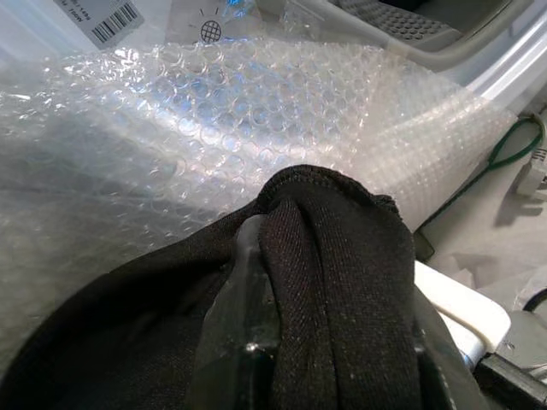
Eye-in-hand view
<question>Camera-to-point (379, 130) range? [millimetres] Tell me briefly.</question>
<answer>Point (379, 130) sits about 217 mm away.</answer>
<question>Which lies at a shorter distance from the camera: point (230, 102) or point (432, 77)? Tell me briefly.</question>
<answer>The closer one is point (230, 102).</answer>
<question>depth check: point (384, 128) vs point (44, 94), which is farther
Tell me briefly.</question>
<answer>The more distant is point (384, 128).</answer>
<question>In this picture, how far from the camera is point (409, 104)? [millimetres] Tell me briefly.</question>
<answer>It's roughly 234 mm from the lens.</answer>
